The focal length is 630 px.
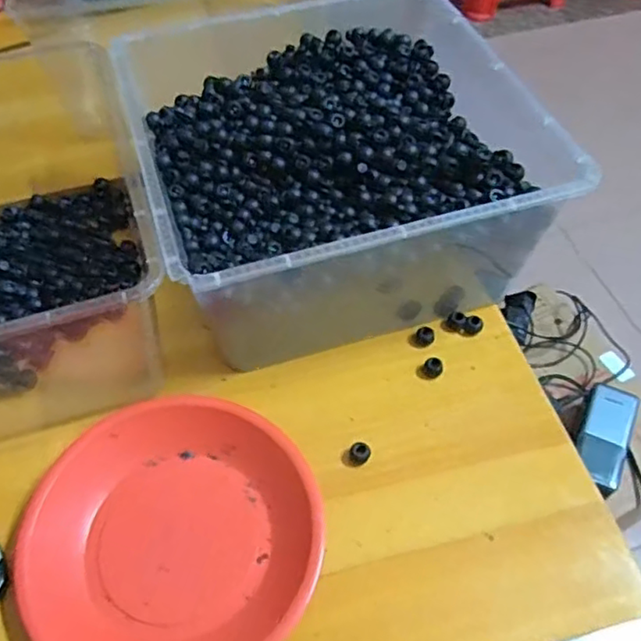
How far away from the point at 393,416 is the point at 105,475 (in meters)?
0.216

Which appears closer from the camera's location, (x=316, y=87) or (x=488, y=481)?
(x=488, y=481)

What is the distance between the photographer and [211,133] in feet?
1.787

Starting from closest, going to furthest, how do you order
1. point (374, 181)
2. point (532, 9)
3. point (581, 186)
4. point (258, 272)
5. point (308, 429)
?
point (258, 272), point (581, 186), point (308, 429), point (374, 181), point (532, 9)

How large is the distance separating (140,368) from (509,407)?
0.289 m

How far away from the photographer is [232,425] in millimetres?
460

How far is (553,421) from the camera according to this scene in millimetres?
477

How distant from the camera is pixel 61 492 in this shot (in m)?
0.424

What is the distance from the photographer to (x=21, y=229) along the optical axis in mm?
567

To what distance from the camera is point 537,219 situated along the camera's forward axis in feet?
1.515

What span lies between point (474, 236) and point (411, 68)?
220 millimetres

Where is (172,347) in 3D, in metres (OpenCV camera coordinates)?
(-0.120, 0.022, 0.502)

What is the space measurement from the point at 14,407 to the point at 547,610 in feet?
1.344

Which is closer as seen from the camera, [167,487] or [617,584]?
[617,584]

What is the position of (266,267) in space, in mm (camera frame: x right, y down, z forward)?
(-33, -32, 386)

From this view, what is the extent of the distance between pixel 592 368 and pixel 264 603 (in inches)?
22.92

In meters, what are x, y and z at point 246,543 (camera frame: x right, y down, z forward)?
(-0.051, 0.152, 0.423)

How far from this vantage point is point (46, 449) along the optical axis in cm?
45.9

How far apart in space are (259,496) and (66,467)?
13.7cm

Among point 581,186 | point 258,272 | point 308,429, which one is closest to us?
point 258,272

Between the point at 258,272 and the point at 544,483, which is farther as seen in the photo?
the point at 544,483

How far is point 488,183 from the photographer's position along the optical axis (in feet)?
1.610

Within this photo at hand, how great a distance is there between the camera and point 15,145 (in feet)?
2.089
